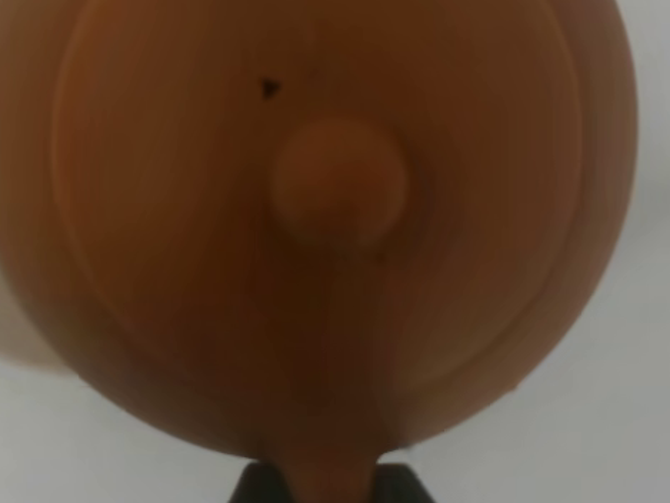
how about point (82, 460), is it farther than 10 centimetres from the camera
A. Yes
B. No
A
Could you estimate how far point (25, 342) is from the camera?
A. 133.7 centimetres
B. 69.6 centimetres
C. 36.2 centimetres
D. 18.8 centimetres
D
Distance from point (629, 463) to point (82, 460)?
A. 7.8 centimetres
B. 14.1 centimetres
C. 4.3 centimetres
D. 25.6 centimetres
B
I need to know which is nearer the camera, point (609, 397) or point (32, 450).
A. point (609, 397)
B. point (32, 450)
B
